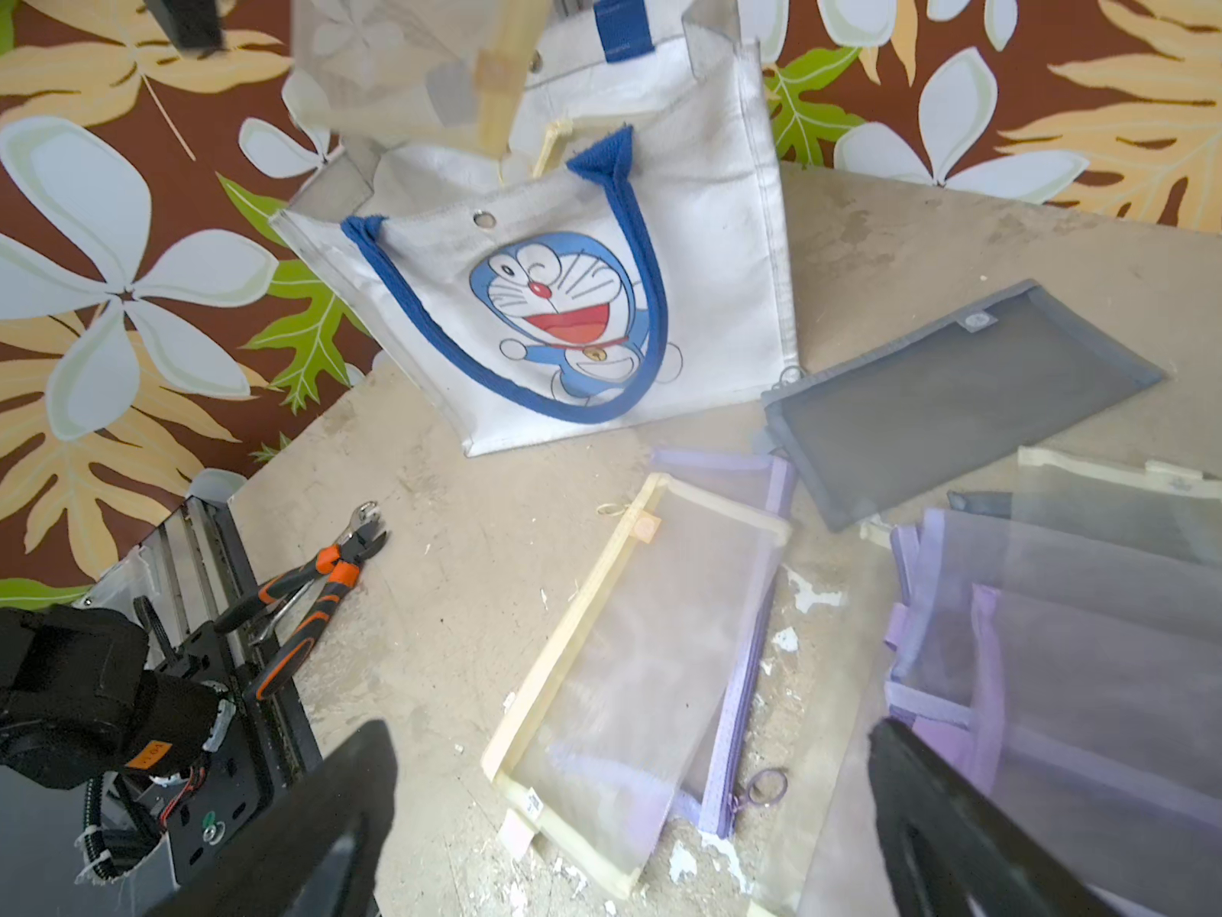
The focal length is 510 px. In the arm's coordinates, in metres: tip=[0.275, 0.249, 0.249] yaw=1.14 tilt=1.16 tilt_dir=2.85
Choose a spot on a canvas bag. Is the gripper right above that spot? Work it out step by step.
Canvas bag: at (715, 264)
Where the gripper would land: (766, 846)
Gap right in the picture ~ 0.025 m, ignoring height (the point only appears left of the landing spot because of the viewpoint)
Gap up in the picture ~ 0.285 m
Picture right, in the arm's axes = (cos(yaw), sin(yaw)) = (cos(1.14), sin(1.14)) = (0.418, 0.909)
Picture up, in the arm's axes = (-sin(yaw), cos(yaw)) = (-0.909, 0.418)
Move = gap right * picture right + gap up * picture up = 0.025 * (0.418, 0.909) + 0.285 * (-0.909, 0.418) = (-0.249, 0.142) m
Goal = tip + move = (0.275, 0.249) + (-0.249, 0.142) = (0.026, 0.391) m
Length of the move = sqrt((-0.249)**2 + 0.142**2) = 0.287 m
Lined up (within 0.02 m)? 0.287 >= 0.02, so no
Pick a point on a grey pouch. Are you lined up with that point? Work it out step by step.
Grey pouch: at (954, 398)
Where the gripper would land: (766, 846)
Gap right in the picture ~ 0.172 m
Gap up in the picture ~ 0.244 m
Picture right, in the arm's axes = (cos(yaw), sin(yaw)) = (cos(1.14), sin(1.14)) = (0.418, 0.909)
Picture up, in the arm's axes = (-sin(yaw), cos(yaw)) = (-0.909, 0.418)
Move = gap right * picture right + gap up * picture up = 0.172 * (0.418, 0.909) + 0.244 * (-0.909, 0.418) = (-0.150, 0.258) m
Goal = tip + move = (0.275, 0.249) + (-0.150, 0.258) = (0.125, 0.507) m
Length of the move = sqrt((-0.150)**2 + 0.258**2) = 0.298 m
Lined up (within 0.02 m)? 0.298 >= 0.02, so no
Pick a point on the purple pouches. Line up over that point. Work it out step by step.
Purple pouches: at (1088, 675)
Where the gripper would land: (766, 846)
Gap right in the picture ~ 0.155 m
Gap up in the picture ~ 0.055 m
Picture right, in the arm's axes = (cos(yaw), sin(yaw)) = (cos(1.14), sin(1.14)) = (0.418, 0.909)
Picture up, in the arm's axes = (-sin(yaw), cos(yaw)) = (-0.909, 0.418)
Move = gap right * picture right + gap up * picture up = 0.155 * (0.418, 0.909) + 0.055 * (-0.909, 0.418) = (0.015, 0.164) m
Goal = tip + move = (0.275, 0.249) + (0.015, 0.164) = (0.290, 0.413) m
Length of the move = sqrt(0.015**2 + 0.164**2) = 0.165 m
Lined up before moving (within 0.02 m)? 0.165 >= 0.02, so no
